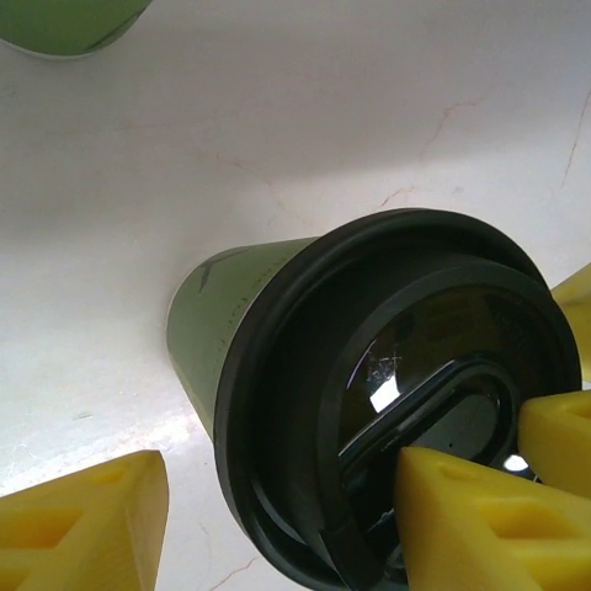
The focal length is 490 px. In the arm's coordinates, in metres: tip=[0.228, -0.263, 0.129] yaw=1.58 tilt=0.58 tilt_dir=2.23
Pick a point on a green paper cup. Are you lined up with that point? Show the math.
Green paper cup: at (44, 27)
Spot straight below the gripper: (279, 475)
Offset right in the picture ≈ -0.032 m
Offset up in the picture ≈ 0.102 m
Picture right, in the arm's axes = (cos(yaw), sin(yaw)) = (cos(1.58), sin(1.58)) = (-0.009, 1.000)
Picture up, in the arm's axes = (-sin(yaw), cos(yaw)) = (-1.000, -0.009)
Move = offset right × picture right + offset up × picture up = -0.032 × (-0.009, 1.000) + 0.102 × (-1.000, -0.009) = (-0.102, -0.033) m
New position = tip + move = (0.228, -0.263) + (-0.102, -0.033) = (0.126, -0.296) m
Length of the move = √((-0.102)² + (-0.033)²) = 0.107 m
Lined up (within 0.02 m)? 0.107 ≥ 0.02, so no
